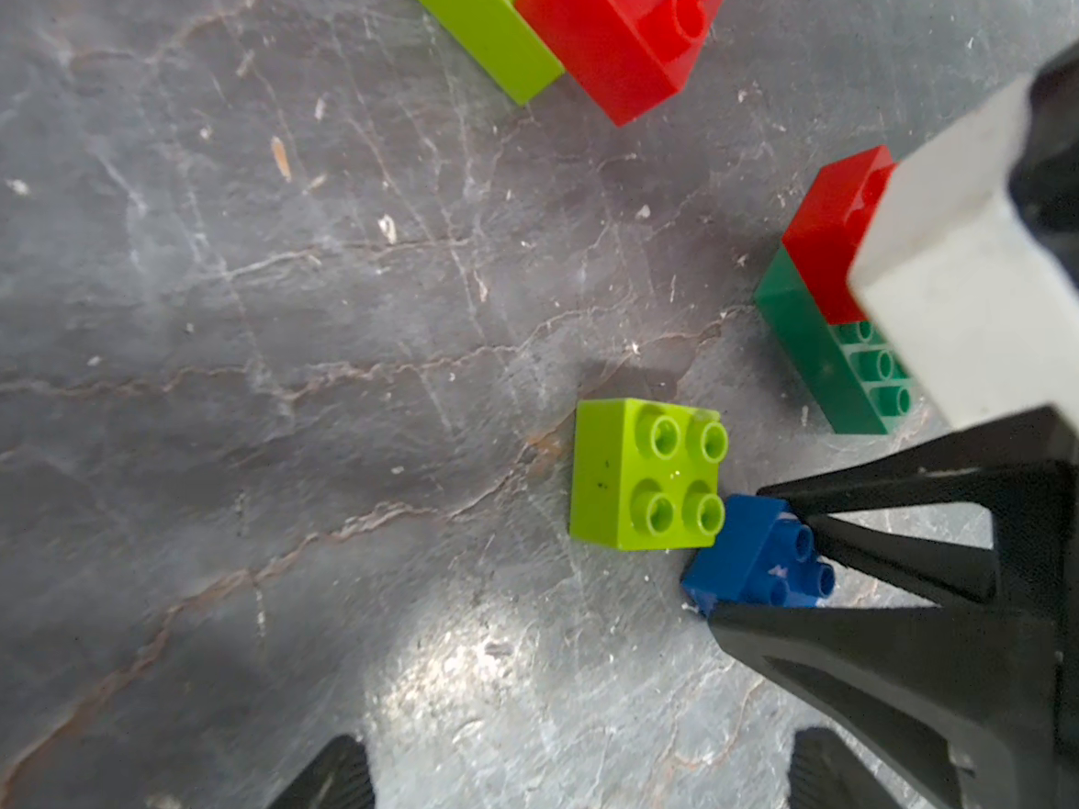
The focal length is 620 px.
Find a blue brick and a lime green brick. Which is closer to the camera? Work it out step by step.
Blue brick: pixel (762, 566), depth ~ 16.3 cm
Lime green brick: pixel (646, 500), depth ~ 13.5 cm
Comparison: 13.5 < 16.3
Answer: lime green brick
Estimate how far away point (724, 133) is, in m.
0.185
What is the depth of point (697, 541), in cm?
14.8
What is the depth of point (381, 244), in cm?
12.3
